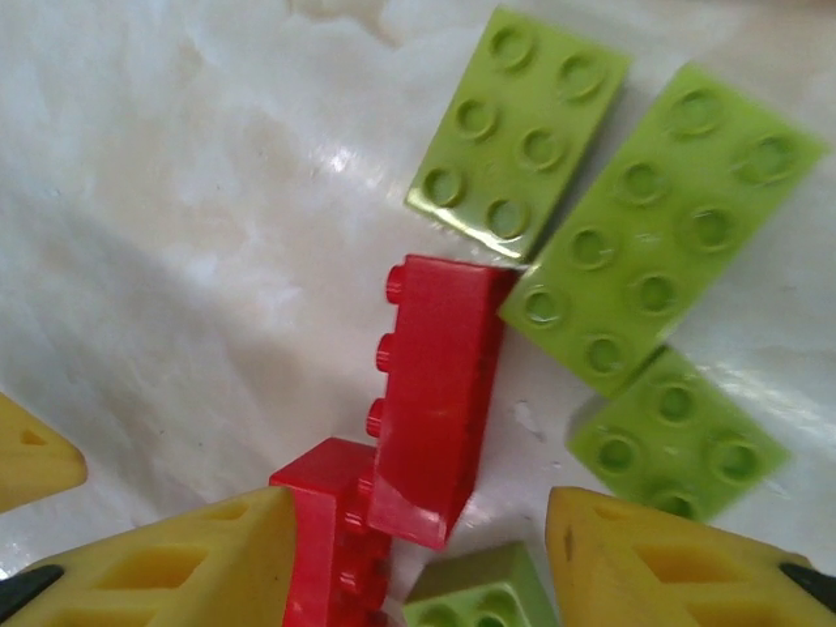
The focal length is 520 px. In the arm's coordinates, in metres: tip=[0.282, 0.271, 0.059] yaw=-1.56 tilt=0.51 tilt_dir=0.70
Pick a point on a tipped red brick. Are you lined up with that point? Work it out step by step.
Tipped red brick: at (438, 380)
Going straight down, the gripper lands at: (450, 477)
Error right in the picture ≈ -0.002 m
Error up in the picture ≈ 0.021 m
Picture right, in the arm's axes = (cos(yaw), sin(yaw)) = (cos(-1.56), sin(-1.56)) = (0.011, -1.000)
Picture up, in the arm's axes = (-sin(yaw), cos(yaw)) = (1.000, 0.011)
Move = error right · picture right + error up · picture up = -0.002 · (0.011, -1.000) + 0.021 · (1.000, 0.011) = (0.021, 0.002) m
Target = tip + move = (0.282, 0.271) + (0.021, 0.002) = (0.303, 0.273) m
Distance to move = √(0.021² + 0.002²) = 0.021 m
Lined up (within 0.02 m)? 0.021 ≥ 0.02, so no
